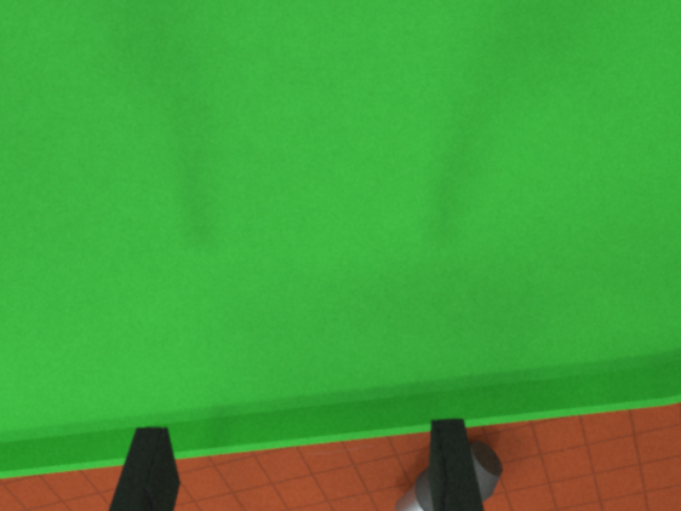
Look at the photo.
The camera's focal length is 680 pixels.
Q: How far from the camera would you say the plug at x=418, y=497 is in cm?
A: 19.8
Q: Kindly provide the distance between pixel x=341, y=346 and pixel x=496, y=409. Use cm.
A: 4.4
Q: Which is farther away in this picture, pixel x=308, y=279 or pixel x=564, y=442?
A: pixel x=564, y=442
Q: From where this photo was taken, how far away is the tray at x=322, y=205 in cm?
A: 15.7
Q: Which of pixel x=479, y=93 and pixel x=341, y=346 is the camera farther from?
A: pixel x=341, y=346
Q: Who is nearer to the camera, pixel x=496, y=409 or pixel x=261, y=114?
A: pixel x=261, y=114
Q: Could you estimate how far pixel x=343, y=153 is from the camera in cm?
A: 15.0
